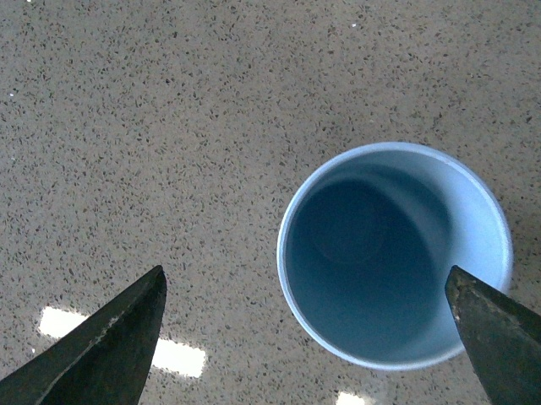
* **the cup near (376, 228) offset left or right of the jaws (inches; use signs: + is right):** +2.3
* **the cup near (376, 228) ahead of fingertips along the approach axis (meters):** 0.101
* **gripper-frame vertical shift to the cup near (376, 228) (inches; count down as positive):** +1.9
